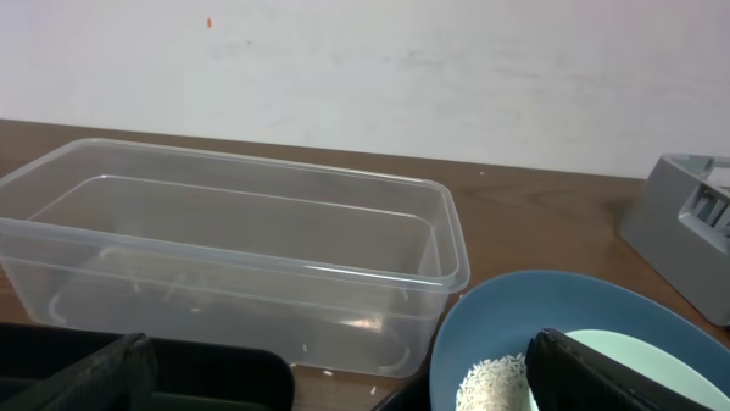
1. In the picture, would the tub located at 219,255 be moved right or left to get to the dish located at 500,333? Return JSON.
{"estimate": "right"}
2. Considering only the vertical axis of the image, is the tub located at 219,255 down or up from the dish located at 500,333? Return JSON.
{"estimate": "up"}
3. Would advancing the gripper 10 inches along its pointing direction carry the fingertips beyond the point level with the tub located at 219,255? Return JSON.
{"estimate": true}
